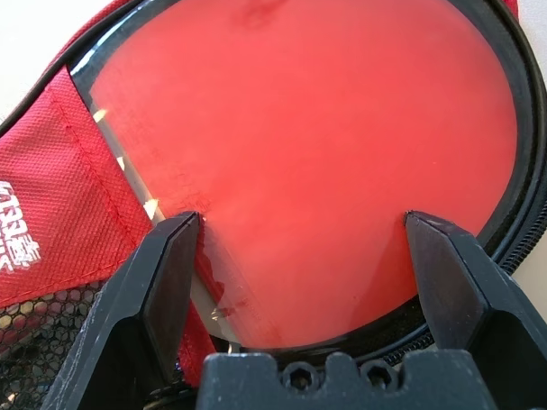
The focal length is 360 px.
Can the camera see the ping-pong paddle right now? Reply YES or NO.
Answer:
YES
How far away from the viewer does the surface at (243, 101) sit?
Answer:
Close to 133 millimetres.
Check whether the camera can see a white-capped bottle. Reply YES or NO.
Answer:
NO
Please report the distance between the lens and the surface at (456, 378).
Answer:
It's 57 millimetres away.
